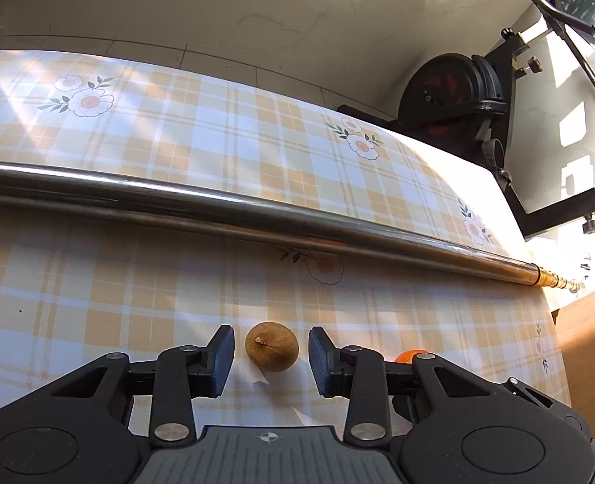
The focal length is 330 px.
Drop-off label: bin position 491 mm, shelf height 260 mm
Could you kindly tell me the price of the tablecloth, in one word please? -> Unknown
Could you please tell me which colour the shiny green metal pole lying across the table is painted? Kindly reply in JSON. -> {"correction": "The pole isn't green; it is a shiny silver metal colour."}
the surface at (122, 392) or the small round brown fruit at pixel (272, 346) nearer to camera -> surface at (122, 392)
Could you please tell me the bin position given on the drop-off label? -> The bin position given is 491 mm.
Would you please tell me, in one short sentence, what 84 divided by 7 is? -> 84 divided by 7 is 12.
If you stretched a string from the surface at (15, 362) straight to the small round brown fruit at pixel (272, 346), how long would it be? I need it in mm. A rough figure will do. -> 139
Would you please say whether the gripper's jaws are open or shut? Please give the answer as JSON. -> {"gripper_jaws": "open"}
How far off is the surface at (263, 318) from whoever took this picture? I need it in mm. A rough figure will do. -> 195
